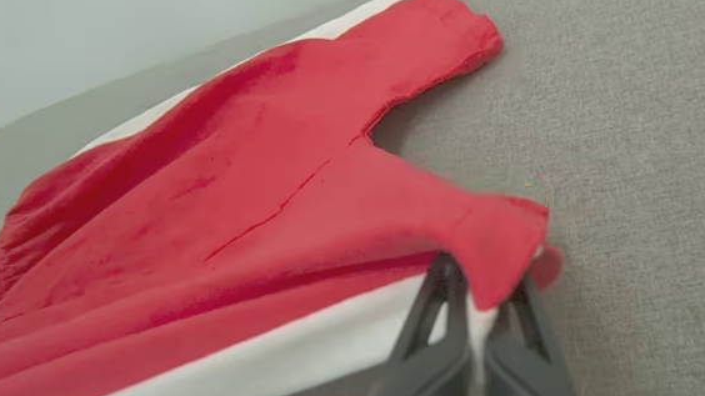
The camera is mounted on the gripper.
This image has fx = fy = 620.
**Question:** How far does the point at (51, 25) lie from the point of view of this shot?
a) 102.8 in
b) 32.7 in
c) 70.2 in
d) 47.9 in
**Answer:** b) 32.7 in

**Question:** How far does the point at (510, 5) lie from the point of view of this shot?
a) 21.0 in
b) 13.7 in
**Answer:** b) 13.7 in

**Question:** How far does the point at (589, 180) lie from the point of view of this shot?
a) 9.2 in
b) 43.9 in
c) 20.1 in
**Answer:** a) 9.2 in

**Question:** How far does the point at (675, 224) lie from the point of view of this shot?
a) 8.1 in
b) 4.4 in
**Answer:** a) 8.1 in

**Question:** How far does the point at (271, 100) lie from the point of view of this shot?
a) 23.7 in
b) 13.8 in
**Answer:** b) 13.8 in

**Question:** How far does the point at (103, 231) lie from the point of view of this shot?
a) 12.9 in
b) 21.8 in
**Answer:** a) 12.9 in

